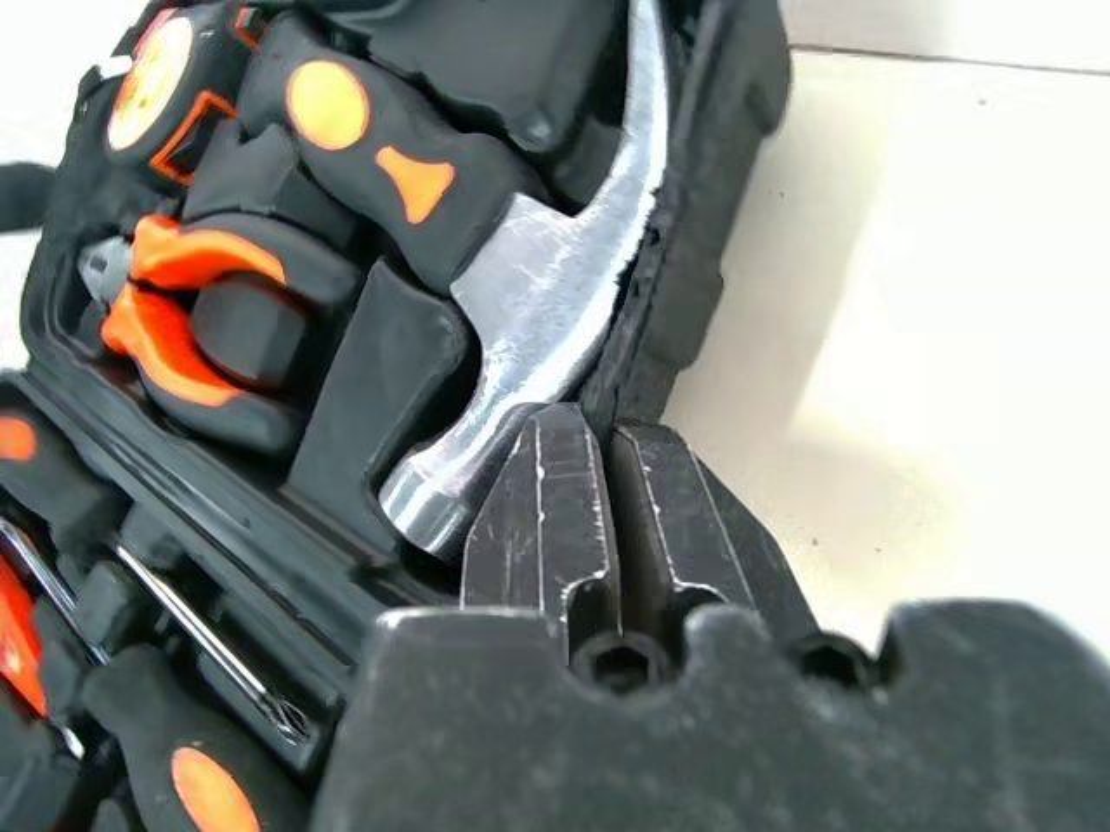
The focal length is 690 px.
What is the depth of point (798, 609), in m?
0.063
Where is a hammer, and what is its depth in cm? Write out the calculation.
Location: (529, 295)
Edges: (394, 524), (667, 92)
Apparent size = sqrt((667 - 394)^2 + (524 - 92)^2) = 511 px
True size ≈ 8.0 cm
Distance = focal length * true size / apparent size = 690 * 8.0 / 511 = 10.8 cm
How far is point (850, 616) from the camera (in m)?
0.105
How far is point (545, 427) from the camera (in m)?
0.095
